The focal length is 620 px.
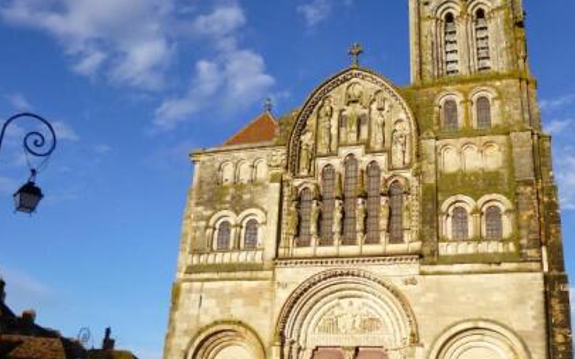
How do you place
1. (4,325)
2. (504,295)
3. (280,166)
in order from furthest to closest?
1. (4,325)
2. (280,166)
3. (504,295)

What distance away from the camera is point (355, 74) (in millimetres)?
29712

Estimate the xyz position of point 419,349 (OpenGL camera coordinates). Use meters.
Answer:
(5.19, -6.69, -24.01)

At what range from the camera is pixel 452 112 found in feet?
92.5

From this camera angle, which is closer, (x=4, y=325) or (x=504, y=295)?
(x=504, y=295)

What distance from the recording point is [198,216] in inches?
1170

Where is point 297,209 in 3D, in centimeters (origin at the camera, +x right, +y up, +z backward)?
(47, -137, -2832)

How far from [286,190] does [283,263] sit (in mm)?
3600

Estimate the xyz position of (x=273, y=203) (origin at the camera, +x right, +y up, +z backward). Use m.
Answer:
(-0.63, -1.11, -28.41)

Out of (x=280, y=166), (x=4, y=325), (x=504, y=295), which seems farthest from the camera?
(x=4, y=325)

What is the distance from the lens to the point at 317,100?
30047 millimetres

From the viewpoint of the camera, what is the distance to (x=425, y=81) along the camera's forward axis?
29.7 metres

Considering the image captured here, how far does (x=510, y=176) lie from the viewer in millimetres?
25566

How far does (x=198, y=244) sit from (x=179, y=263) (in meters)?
1.22

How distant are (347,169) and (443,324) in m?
8.25

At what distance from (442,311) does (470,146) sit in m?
7.38

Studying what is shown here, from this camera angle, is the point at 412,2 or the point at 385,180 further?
the point at 412,2

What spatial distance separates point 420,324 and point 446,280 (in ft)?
6.68

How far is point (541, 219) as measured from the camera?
24424mm

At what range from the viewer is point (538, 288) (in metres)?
23.2

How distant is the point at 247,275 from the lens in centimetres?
2753

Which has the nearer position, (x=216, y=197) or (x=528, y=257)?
(x=528, y=257)

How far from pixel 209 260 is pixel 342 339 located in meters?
7.29
